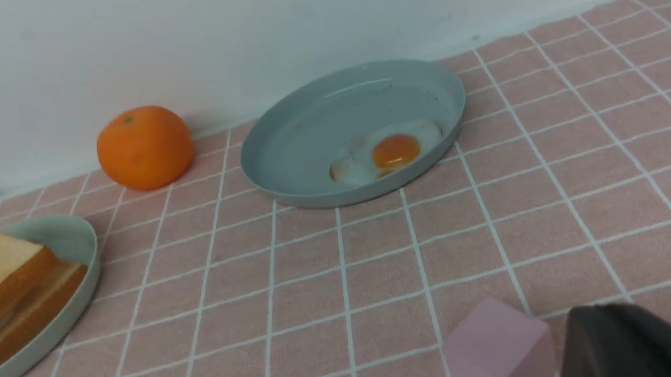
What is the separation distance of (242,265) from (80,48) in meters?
0.273

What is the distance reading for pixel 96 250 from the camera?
44.5 cm

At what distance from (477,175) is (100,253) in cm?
29.8

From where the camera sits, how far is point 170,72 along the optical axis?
56.3 cm

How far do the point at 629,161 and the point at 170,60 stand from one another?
39.6 cm

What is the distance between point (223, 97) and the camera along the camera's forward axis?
0.581m

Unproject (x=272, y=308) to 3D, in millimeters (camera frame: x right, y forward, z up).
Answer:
(-39, 370, -74)

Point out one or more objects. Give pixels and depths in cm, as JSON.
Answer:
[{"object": "pale pink block", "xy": [498, 358], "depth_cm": 25.0}]

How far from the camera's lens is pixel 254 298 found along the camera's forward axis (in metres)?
0.383

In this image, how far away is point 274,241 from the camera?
1.384ft

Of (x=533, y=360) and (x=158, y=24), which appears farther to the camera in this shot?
(x=158, y=24)

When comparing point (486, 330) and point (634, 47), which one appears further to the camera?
point (634, 47)

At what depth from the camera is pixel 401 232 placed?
38.5 centimetres

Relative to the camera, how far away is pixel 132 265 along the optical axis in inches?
17.91

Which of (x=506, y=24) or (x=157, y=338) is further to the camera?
(x=506, y=24)

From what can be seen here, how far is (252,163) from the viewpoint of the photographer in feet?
1.626

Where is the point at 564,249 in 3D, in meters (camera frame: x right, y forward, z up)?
(0.128, 0.329, -0.034)

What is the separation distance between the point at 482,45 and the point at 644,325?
486mm
